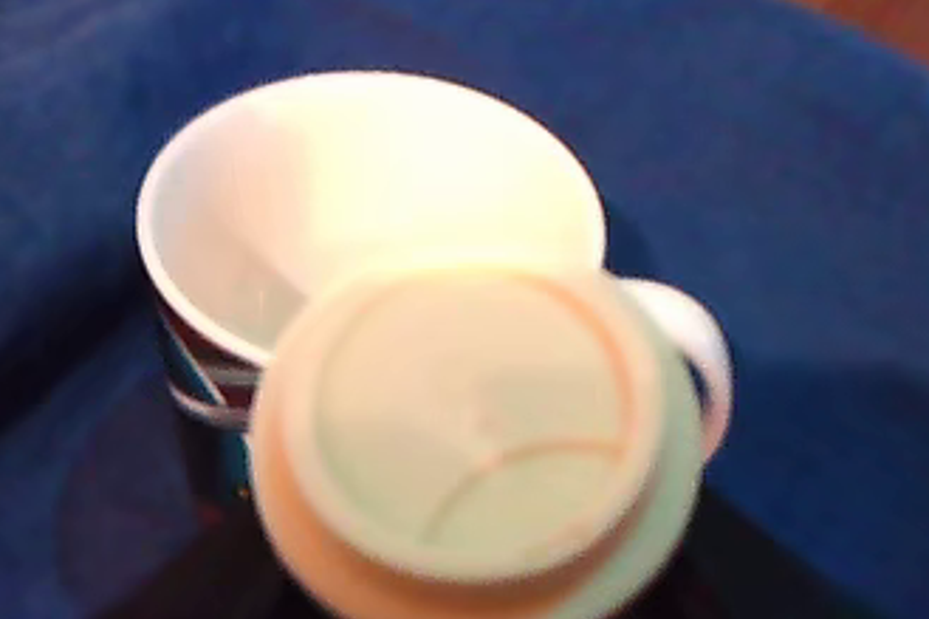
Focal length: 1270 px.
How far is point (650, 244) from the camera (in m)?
0.320
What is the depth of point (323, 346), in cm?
9.8
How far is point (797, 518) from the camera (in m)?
0.264
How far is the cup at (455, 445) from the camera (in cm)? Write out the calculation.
True size ≈ 3.3 cm
Endpoints: (270, 368), (679, 539)
Size in the image = √((679 - 270)² + (539 - 368)²) = 443 px
Depth = focal length · true size / size in the image = 1270 · 3.3 / 443 = 9.5 cm
